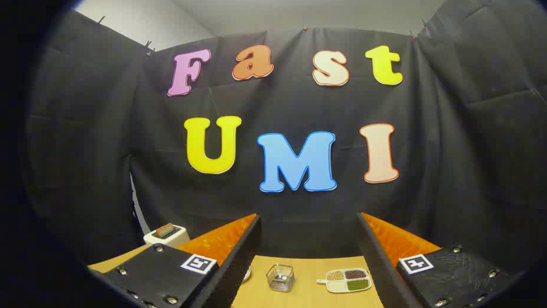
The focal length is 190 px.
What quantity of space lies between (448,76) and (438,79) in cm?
9.0

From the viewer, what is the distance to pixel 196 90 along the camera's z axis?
0.970m

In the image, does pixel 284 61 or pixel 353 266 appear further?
pixel 284 61

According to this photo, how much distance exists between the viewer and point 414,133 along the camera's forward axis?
71.6cm

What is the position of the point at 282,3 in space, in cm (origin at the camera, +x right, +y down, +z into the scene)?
(-0.9, -210.3, 169.7)

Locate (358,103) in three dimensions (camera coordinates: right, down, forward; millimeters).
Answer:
(379, -259, 789)

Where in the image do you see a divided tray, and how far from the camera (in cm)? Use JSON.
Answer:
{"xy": [347, 279], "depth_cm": 51.9}

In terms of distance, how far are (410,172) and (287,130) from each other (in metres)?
0.609

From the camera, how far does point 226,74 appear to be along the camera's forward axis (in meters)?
0.937

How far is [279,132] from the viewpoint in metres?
0.853

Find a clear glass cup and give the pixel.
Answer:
[280, 278]

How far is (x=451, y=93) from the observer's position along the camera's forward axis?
0.536m

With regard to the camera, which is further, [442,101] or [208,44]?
[208,44]

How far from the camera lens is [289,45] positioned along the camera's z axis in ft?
2.892

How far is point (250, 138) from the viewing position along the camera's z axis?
87.9 cm

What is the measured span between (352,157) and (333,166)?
0.093m

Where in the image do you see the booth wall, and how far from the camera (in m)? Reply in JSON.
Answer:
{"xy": [302, 204], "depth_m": 0.821}

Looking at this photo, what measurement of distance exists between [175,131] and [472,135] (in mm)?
1408

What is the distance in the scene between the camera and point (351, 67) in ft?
2.639

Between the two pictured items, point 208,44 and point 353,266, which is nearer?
point 353,266
